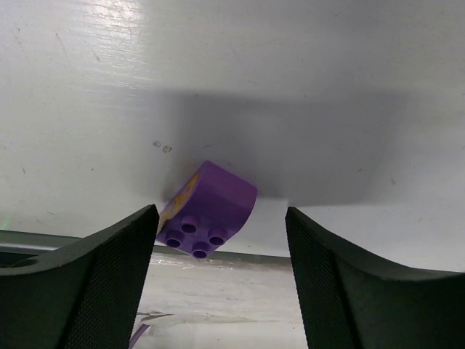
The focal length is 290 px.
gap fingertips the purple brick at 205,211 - 16 mm
